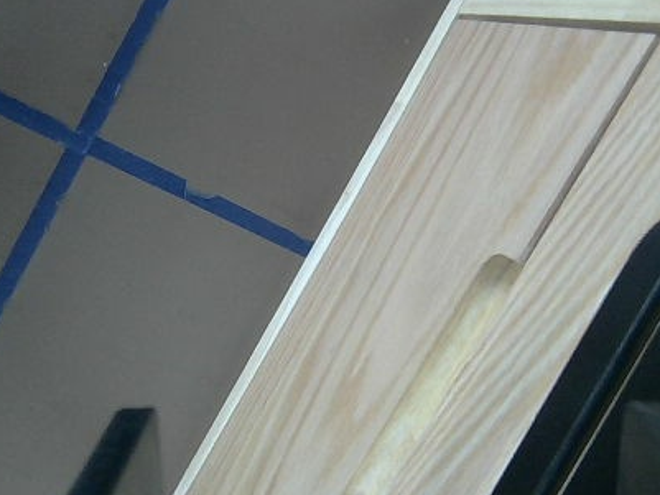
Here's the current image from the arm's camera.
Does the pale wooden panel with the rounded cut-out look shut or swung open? The wooden panel looks shut, sitting flush with the wood beside it.
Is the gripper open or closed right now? It is open.
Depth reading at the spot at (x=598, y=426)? 17.7 centimeters
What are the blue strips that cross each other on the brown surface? They are strips of blue tape.
